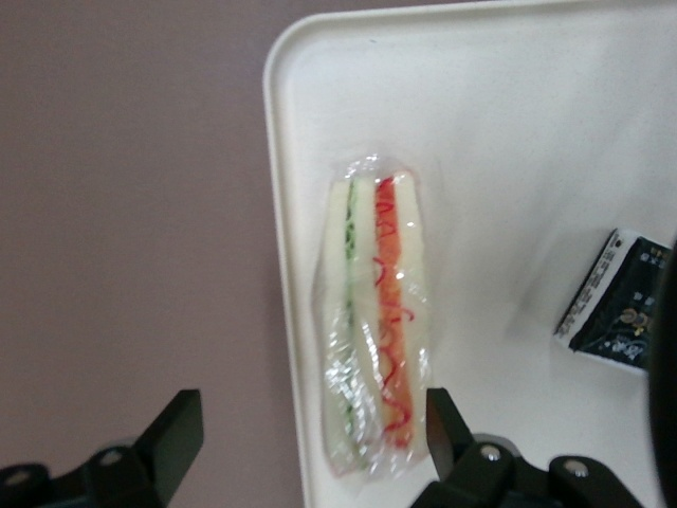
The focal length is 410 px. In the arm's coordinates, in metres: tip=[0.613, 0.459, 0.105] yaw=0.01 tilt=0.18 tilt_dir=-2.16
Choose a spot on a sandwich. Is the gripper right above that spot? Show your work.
Sandwich: pixel (378, 323)
Spot straight below the gripper: (338, 317)
Error right in the picture ≈ 0.021 m
Error up in the picture ≈ -0.001 m
Picture right, in the arm's axes = (cos(yaw), sin(yaw)) = (cos(0.01), sin(0.01)) = (1.000, 0.010)
Picture up, in the arm's axes = (-sin(yaw), cos(yaw)) = (-0.010, 1.000)
Move = error right * picture right + error up * picture up = 0.021 * (1.000, 0.010) + (-0.001) * (-0.010, 1.000) = (0.021, -0.001) m
New position = tip + move = (0.613, 0.459) + (0.021, -0.001) = (0.634, 0.458) m
Length of the move = sqrt(0.021^2 + (-0.001)^2) = 0.021 m
Lined up (within 0.02 m)? 0.021 >= 0.02, so no
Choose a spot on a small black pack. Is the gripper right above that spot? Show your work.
Small black pack: pixel (619, 302)
Spot straight below the gripper: (338, 317)
Error right in the picture ≈ 0.150 m
Error up in the picture ≈ 0.006 m
Picture right, in the arm's axes = (cos(yaw), sin(yaw)) = (cos(0.01), sin(0.01)) = (1.000, 0.010)
Picture up, in the arm's axes = (-sin(yaw), cos(yaw)) = (-0.010, 1.000)
Move = error right * picture right + error up * picture up = 0.150 * (1.000, 0.010) + 0.006 * (-0.010, 1.000) = (0.150, 0.007) m
New position = tip + move = (0.613, 0.459) + (0.150, 0.007) = (0.763, 0.466) m
Length of the move = sqrt(0.150^2 + 0.007^2) = 0.150 m
Lined up (within 0.02 m)? 0.150 >= 0.02, so no
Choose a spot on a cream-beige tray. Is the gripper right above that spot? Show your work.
Cream-beige tray: pixel (508, 127)
Spot straight below the gripper: (338, 317)
Error right in the picture ≈ 0.091 m
Error up in the picture ≈ 0.097 m
Picture right, in the arm's axes = (cos(yaw), sin(yaw)) = (cos(0.01), sin(0.01)) = (1.000, 0.010)
Picture up, in the arm's axes = (-sin(yaw), cos(yaw)) = (-0.010, 1.000)
Move = error right * picture right + error up * picture up = 0.091 * (1.000, 0.010) + 0.097 * (-0.010, 1.000) = (0.090, 0.098) m
New position = tip + move = (0.613, 0.459) + (0.090, 0.098) = (0.703, 0.557) m
Length of the move = sqrt(0.090^2 + 0.098^2) = 0.133 m
Lined up (within 0.02 m)? 0.133 >= 0.02, so no
